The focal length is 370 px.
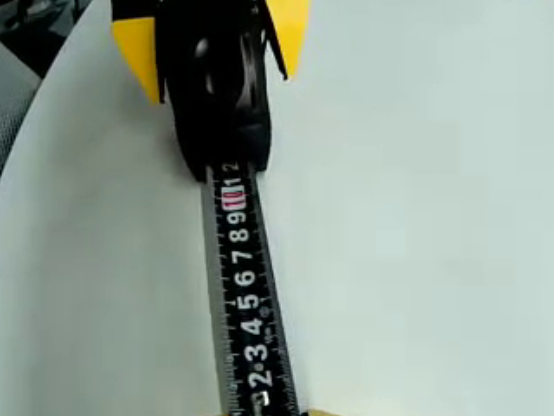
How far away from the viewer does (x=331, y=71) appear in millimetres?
243

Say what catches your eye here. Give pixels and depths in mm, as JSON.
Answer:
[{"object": "blade", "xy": [246, 318], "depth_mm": 131}]

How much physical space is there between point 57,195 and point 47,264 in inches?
1.82

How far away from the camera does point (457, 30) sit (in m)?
0.30

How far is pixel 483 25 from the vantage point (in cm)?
31.2

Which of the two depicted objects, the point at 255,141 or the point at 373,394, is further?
the point at 255,141

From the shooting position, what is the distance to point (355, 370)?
130 millimetres

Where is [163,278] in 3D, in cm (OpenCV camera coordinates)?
(-5.1, 3.1, 15.5)

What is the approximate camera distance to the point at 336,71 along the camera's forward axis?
24.3 centimetres

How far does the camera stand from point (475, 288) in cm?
14.8

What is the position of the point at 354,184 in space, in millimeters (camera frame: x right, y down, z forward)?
(39, -12, 183)

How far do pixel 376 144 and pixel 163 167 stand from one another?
11.9 centimetres

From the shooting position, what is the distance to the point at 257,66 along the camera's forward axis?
0.15m

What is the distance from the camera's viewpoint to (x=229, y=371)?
118 millimetres

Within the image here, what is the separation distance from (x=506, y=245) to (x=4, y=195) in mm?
297

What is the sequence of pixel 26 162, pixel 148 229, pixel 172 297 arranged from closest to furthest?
pixel 172 297, pixel 148 229, pixel 26 162

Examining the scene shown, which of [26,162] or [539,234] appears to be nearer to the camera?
[539,234]

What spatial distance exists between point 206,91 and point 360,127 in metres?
0.10
